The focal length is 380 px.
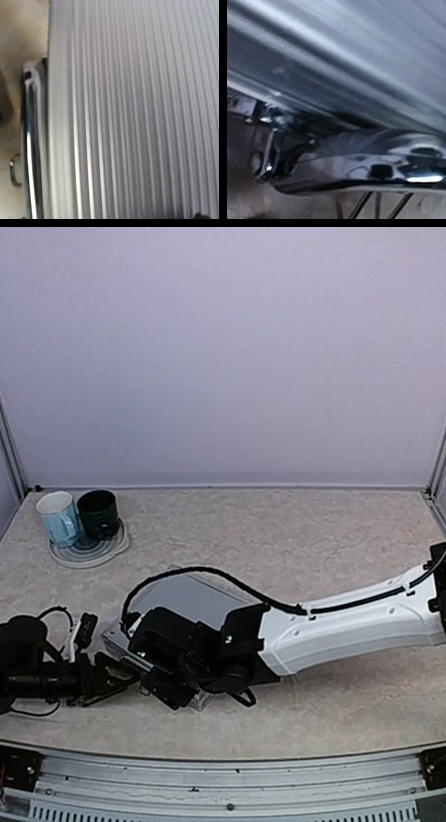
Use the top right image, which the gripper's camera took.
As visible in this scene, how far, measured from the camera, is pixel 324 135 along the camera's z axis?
0.077 meters

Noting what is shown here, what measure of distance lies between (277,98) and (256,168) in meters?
0.019

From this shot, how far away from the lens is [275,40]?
46 millimetres

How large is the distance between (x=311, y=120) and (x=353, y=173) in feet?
0.047

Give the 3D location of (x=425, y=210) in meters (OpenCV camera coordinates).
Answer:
(0.036, 0.044, 0.157)

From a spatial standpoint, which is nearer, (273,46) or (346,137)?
(273,46)

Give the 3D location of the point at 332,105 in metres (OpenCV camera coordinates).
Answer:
(-0.001, -0.001, 0.065)

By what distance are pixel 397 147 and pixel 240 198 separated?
0.054 meters

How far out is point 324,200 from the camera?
12.2 cm

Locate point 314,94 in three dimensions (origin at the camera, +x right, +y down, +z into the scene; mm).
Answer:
(-4, -2, 62)

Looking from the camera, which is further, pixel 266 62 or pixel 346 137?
pixel 346 137

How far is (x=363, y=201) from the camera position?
0.433 feet

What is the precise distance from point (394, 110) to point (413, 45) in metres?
0.012

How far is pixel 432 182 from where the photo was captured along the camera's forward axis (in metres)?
0.069

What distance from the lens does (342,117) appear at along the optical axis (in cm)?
7.1

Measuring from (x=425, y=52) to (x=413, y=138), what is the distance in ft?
0.055

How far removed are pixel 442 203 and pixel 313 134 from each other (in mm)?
109

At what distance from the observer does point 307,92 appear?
0.201ft

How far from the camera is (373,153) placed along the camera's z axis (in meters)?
0.069

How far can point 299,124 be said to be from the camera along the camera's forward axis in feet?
0.255
